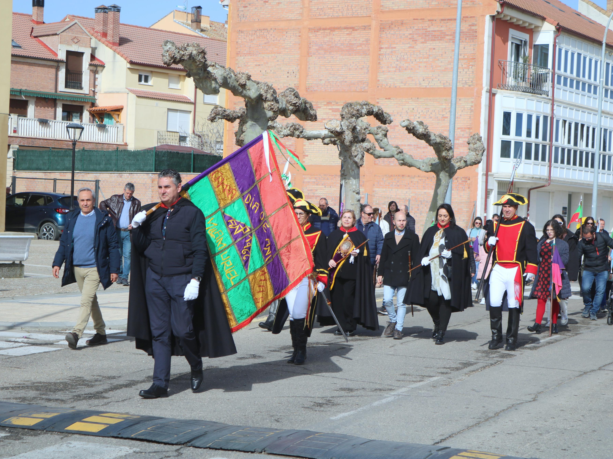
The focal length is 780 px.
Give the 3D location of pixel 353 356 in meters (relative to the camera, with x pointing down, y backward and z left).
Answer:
(1.51, -9.32, -0.56)

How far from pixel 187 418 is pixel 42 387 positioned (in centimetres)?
181

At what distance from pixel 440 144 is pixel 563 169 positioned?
18532mm

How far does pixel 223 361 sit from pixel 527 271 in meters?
4.09

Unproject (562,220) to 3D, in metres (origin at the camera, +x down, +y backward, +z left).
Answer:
(-0.16, -13.99, -4.57)

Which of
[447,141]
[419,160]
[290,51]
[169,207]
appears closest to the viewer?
[169,207]

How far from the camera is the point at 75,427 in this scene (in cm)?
564

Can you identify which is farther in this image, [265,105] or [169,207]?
[265,105]

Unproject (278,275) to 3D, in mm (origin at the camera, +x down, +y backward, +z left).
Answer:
(460, -7862, 280)

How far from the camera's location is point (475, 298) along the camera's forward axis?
17.0 meters

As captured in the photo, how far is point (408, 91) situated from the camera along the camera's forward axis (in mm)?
34057

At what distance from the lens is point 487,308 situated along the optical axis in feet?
34.4

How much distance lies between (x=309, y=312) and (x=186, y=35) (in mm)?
56999

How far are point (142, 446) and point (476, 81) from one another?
29641 millimetres

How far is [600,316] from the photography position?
14330 mm

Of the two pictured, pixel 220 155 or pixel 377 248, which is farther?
pixel 220 155

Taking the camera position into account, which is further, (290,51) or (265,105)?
(290,51)

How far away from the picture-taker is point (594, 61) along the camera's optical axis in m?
38.5

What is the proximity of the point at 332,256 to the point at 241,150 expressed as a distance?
10.9ft

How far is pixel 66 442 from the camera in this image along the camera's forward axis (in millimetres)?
5338

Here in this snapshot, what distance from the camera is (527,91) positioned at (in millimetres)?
33920

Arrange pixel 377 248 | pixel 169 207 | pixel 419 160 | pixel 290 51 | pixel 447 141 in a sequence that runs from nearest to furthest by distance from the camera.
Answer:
pixel 169 207 → pixel 377 248 → pixel 447 141 → pixel 419 160 → pixel 290 51

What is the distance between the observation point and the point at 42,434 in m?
5.52
